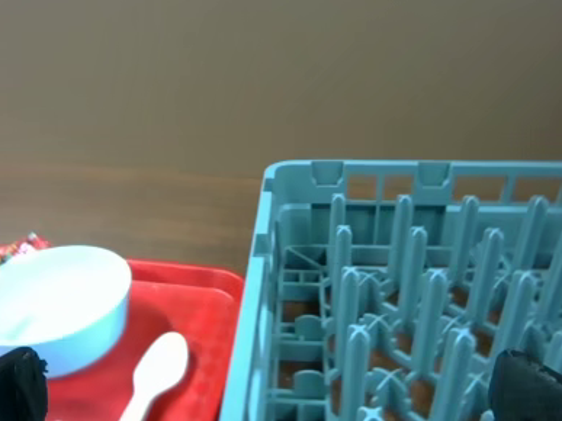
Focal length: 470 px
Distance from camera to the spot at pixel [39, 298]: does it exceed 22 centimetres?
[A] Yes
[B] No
[A] Yes
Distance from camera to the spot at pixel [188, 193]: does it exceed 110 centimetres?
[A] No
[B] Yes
[A] No
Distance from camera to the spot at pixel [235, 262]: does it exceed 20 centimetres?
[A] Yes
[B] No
[A] Yes
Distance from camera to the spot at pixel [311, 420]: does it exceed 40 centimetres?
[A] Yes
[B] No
[B] No
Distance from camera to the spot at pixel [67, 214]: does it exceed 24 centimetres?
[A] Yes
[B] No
[A] Yes
